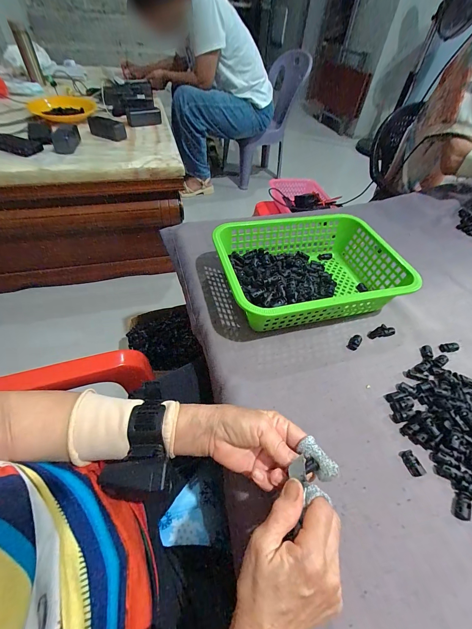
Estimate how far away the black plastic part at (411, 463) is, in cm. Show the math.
Edge pixels: (403, 450), (420, 476)
Real size: about 3.7 cm
Apparent size = sqrt((420 - 403)^2 + (476 - 450)^2) = 31 px
Focal length: about 280 px
Depth = focal length * real size / apparent size = 280 * 3.7 / 31 = 33.4 cm
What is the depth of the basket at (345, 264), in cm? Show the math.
Edge pixels: (234, 299), (413, 268)
Real size: about 31.9 cm
Apparent size = sqrt((413 - 234)^2 + (299 - 268)^2) = 182 px
Depth = focal length * real size / apparent size = 280 * 31.9 / 182 = 49.1 cm
